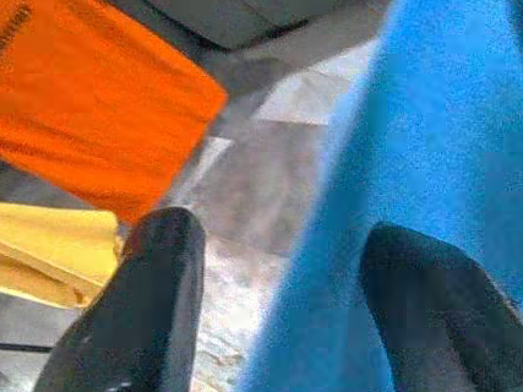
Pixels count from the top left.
What is the distance between the camera and the blue garment at column 470, row 151?
a. 20.7 cm b. 37.0 cm c. 11.6 cm
c
How far is point column 210, row 177 to the blue garment at column 470, row 151?
a. 42.6 cm b. 104.1 cm c. 66.6 cm d. 162.7 cm
b
how much further is point column 210, row 177 than point column 20, row 120 from the cam
a. 19.6 cm b. 30.6 cm c. 8.1 cm d. 12.6 cm
a
Which is the more distant of point column 73, row 335 and point column 470, row 224?
a. point column 73, row 335 b. point column 470, row 224
b
Would point column 328, row 234 be farther from the viewpoint than point column 454, row 129?
a. Yes b. No
b
